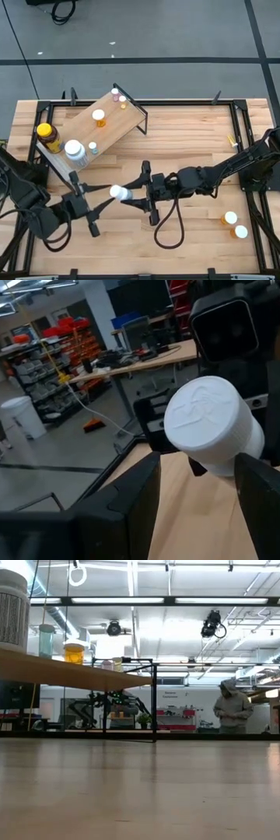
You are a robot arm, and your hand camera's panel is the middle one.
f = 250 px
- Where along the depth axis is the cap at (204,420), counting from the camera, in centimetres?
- 9.5 cm
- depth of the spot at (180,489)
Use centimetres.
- 59.7 cm
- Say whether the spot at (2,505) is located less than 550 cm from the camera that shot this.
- Yep
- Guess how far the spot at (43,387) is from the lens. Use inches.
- 161.1 in
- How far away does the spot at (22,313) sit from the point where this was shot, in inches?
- 211.7 in
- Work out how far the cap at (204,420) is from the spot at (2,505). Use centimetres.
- 294.5 cm
